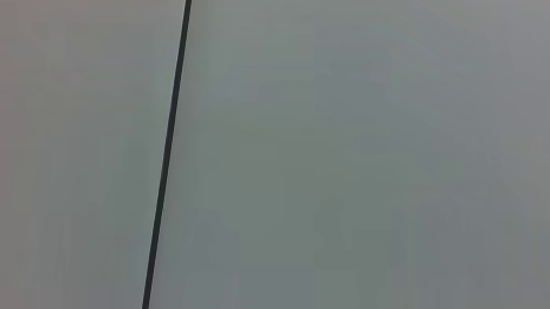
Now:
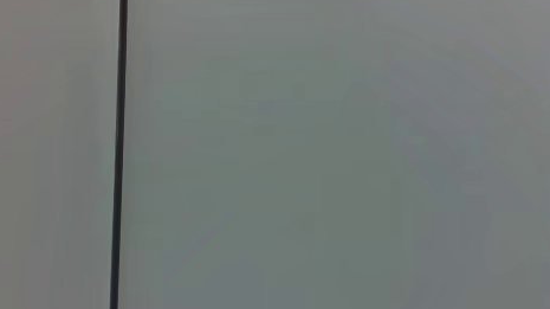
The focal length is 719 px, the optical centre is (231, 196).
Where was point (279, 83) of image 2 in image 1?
[296, 154]
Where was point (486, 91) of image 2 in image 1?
[464, 178]
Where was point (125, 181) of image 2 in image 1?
[164, 220]
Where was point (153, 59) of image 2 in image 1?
[196, 125]
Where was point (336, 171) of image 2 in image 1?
[335, 229]
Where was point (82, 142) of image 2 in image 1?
[133, 186]
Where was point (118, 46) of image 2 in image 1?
[170, 112]
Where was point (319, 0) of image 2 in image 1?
[335, 91]
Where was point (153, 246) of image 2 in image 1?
[180, 275]
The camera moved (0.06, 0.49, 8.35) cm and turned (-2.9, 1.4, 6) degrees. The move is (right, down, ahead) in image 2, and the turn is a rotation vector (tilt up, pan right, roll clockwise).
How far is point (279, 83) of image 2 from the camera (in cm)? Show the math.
Same point in image 1: (296, 154)
Lens distortion: small
With the camera's turn undone = (296, 154) rotated by (2.9, -1.4, -6) degrees = (272, 112)
Shift in y = 112 − 83 = 29 px
Pixels from centre = 112 − 196 = -84 px
Depth = (focal length × move down − pixels from centre × move ahead) ÷ shift = (719 × 0.49 − (-84) × 8.35) ÷ 29 = (352.31 − (-701.4)) ÷ 29 = 1053.71 ÷ 29 = 36.3 cm
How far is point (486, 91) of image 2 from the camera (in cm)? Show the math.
Same point in image 1: (464, 178)
Lens distortion: small
With the camera's turn undone = (464, 178) rotated by (2.9, -1.4, -6) degrees = (440, 119)
Shift in x = 440 − 486 = -46 px
Pixels from centre = 440 − 231 = 209 px
Depth = (focal length × move right − pixels from centre × move ahead) ÷ shift = (719 × 0.06 − 209 × 8.35) ÷ (-46) = (43.14 − 1745.15) ÷ (-46) = -1702.01 ÷ (-46) = 37.0 cm
